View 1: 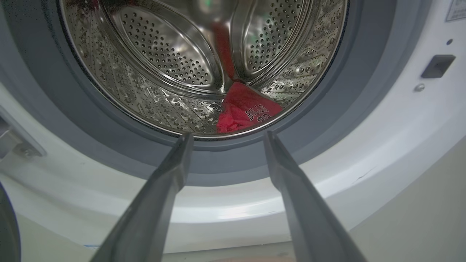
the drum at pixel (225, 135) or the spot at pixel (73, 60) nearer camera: spot at pixel (73, 60)
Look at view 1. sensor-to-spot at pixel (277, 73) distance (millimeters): 543
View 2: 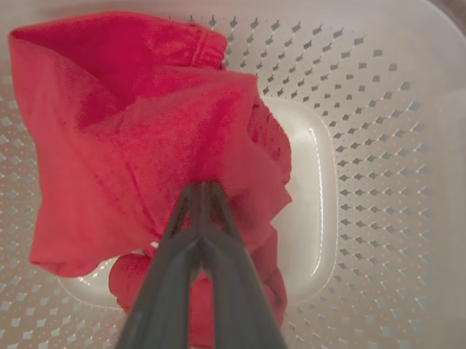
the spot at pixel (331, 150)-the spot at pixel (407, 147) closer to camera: spot at pixel (407, 147)
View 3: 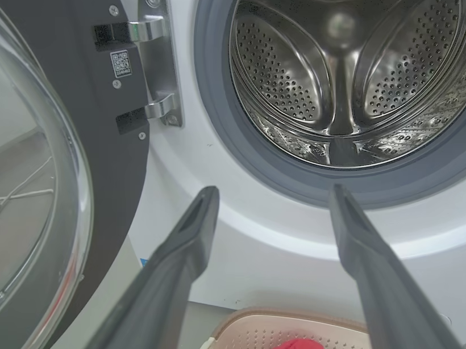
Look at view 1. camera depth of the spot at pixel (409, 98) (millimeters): 175
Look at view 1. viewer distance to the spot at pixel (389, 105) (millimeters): 180
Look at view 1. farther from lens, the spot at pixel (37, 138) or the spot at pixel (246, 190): spot at pixel (246, 190)
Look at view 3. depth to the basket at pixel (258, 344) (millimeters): 448
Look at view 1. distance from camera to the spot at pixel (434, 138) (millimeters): 190
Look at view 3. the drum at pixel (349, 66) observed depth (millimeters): 654
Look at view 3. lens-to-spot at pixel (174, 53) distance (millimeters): 303
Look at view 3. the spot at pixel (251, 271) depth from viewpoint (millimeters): 449
